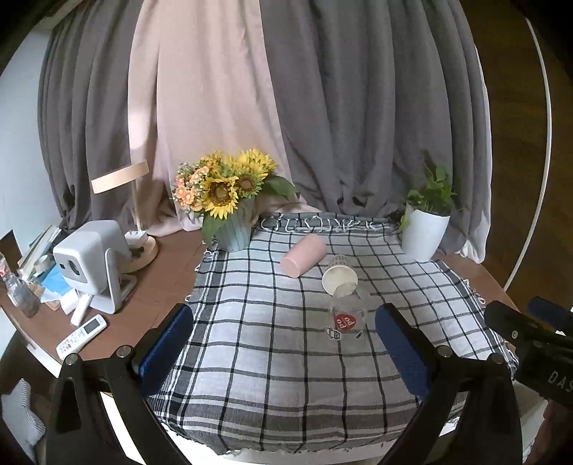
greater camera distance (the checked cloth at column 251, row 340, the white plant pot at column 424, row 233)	the white plant pot
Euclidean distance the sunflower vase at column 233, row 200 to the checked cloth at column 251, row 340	283 millimeters
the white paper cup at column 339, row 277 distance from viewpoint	442 millimeters
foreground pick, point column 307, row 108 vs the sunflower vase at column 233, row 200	the sunflower vase at column 233, row 200
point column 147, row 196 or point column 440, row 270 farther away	point column 147, row 196
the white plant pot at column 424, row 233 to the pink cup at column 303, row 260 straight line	347 millimeters
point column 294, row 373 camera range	307 millimeters
